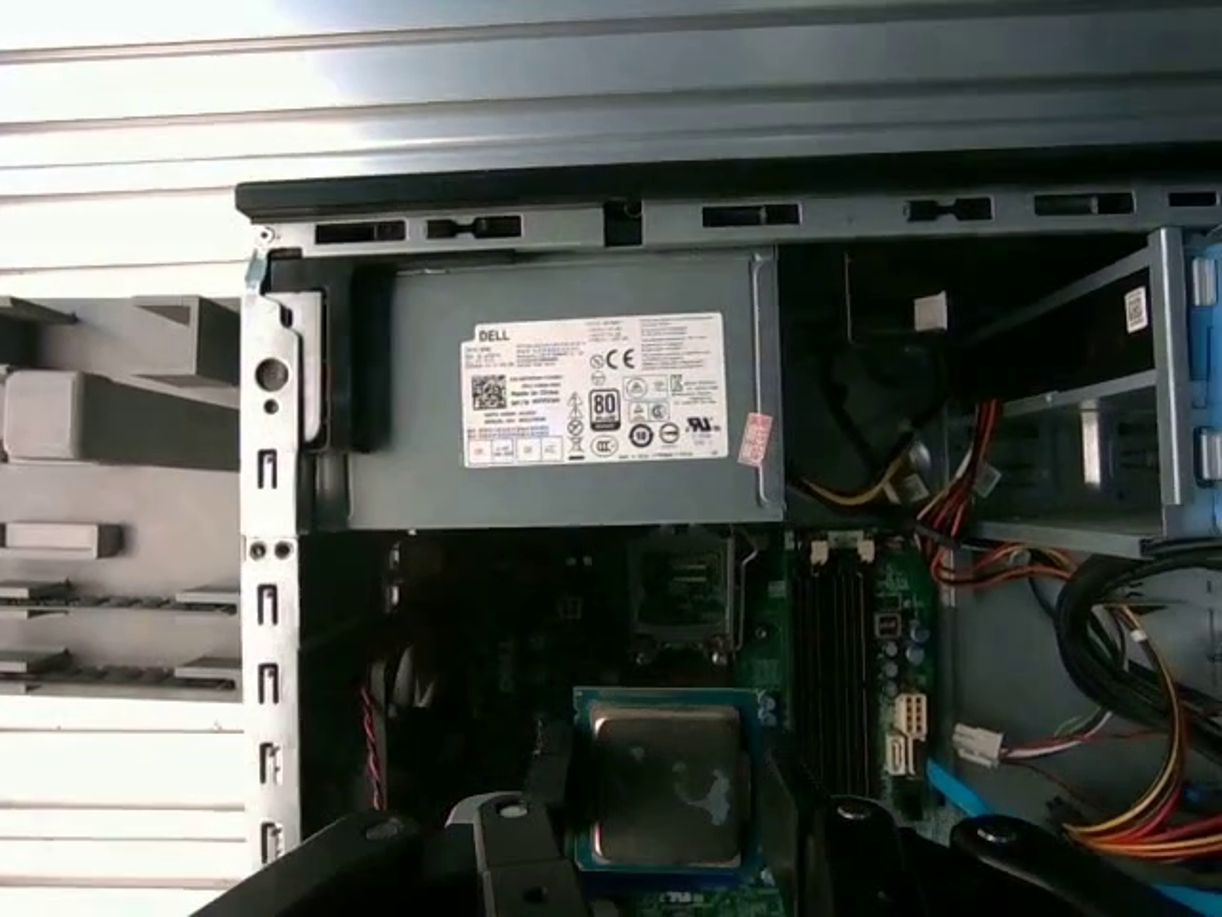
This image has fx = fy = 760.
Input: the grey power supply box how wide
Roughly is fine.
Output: 78 mm wide.
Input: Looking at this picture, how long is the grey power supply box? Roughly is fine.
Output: My estimate is 114 mm.
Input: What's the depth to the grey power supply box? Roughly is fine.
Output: I'd say 222 mm.
